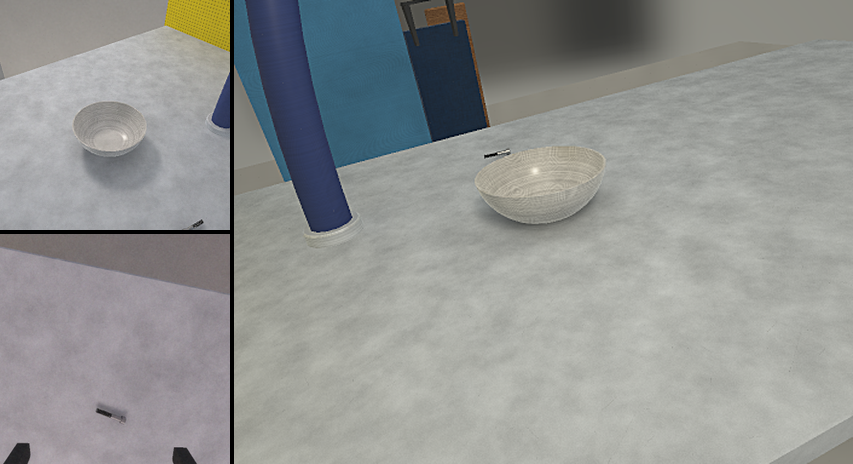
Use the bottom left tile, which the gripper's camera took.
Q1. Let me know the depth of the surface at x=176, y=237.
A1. 112 cm.

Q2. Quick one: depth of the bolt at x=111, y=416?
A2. Close to 36 cm.

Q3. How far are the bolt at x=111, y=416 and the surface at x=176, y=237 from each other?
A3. That's roughly 106 cm.

